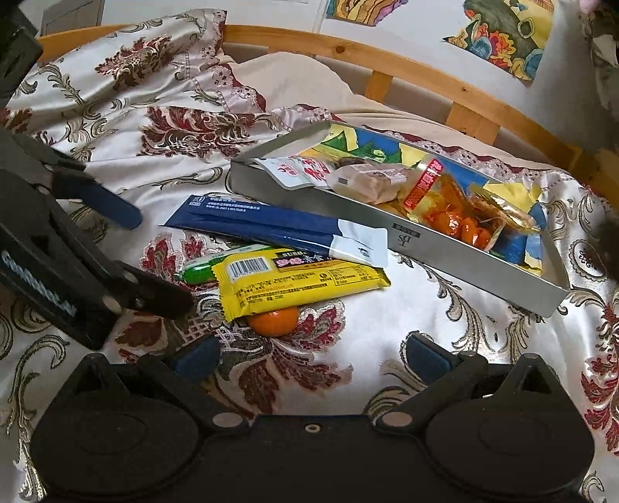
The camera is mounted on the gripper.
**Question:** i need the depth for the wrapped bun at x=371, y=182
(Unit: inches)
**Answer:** 9.4 in

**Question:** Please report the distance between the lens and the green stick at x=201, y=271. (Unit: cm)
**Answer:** 18.2 cm

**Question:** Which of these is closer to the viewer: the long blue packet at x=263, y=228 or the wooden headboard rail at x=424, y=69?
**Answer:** the long blue packet

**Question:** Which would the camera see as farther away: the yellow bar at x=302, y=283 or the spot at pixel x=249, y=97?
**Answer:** the spot at pixel x=249, y=97

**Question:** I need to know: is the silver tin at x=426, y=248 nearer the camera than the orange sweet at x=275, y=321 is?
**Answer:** nope

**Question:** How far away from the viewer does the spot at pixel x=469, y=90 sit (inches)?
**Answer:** 17.8 in

